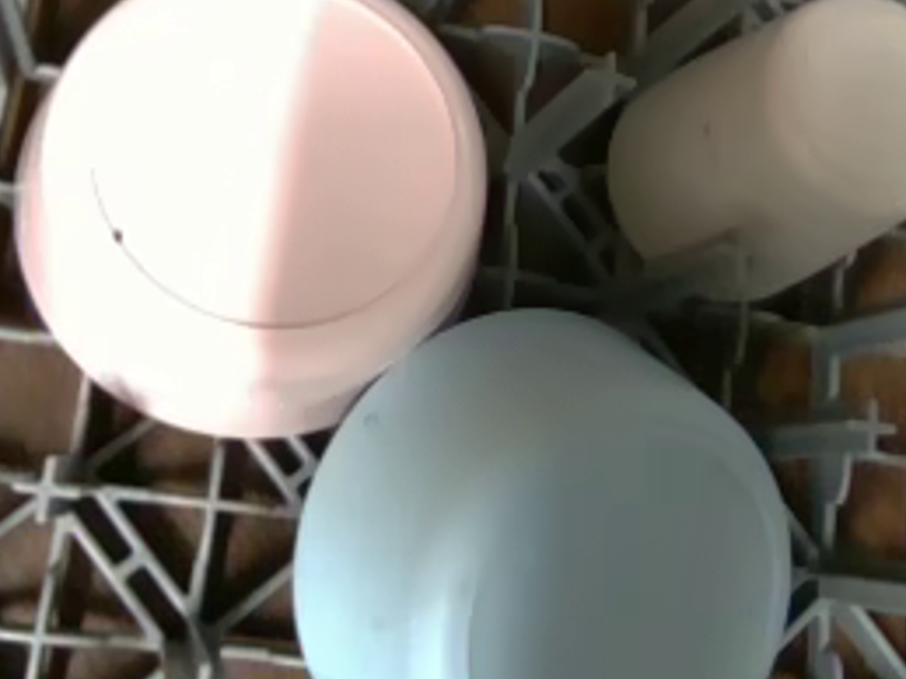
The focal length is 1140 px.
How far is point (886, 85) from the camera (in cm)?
27.8
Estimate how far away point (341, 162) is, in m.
0.254
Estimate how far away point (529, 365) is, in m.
0.251
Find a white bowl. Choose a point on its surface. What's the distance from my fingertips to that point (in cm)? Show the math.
Where the fingertips would meet: at (413, 642), depth ≈ 9.5 cm
White bowl: at (250, 183), depth ≈ 24.8 cm
Ahead = object depth - fingertip depth = 24.8 - 9.5 = 15.3 cm
Right of the fingertips ≈ -3.7 cm
Down from the fingertips ≈ -4.6 cm
Distance = sqrt(ahead^2 + right^2 + down^2) = sqrt(15.3^2 + (-3.7)^2 + (-4.6)^2) = 16.4 cm
